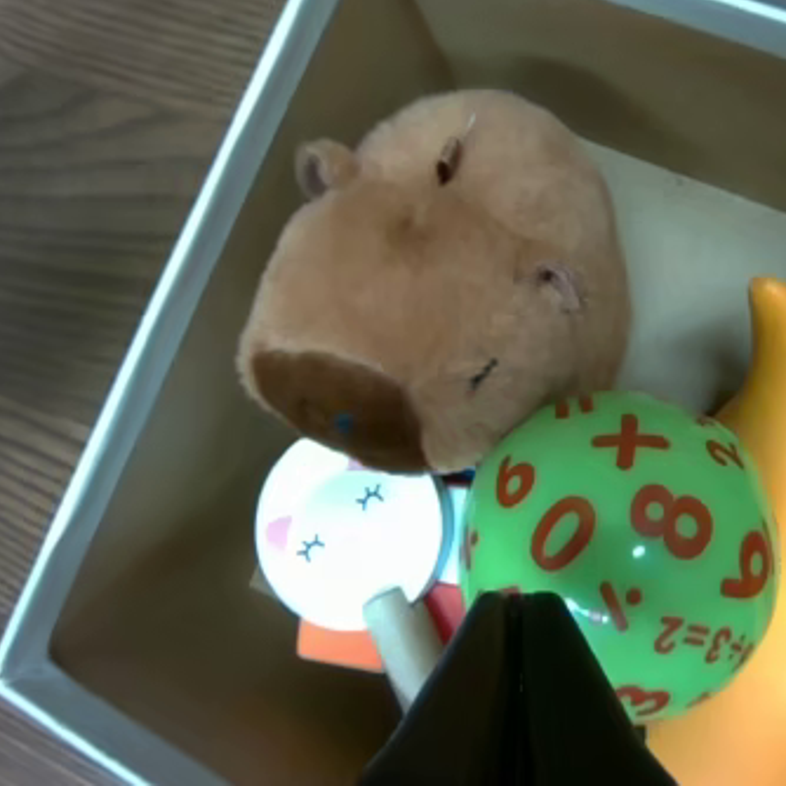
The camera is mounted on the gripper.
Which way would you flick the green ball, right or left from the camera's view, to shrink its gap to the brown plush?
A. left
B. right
A. left
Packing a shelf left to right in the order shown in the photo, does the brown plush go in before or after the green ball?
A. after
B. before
B. before
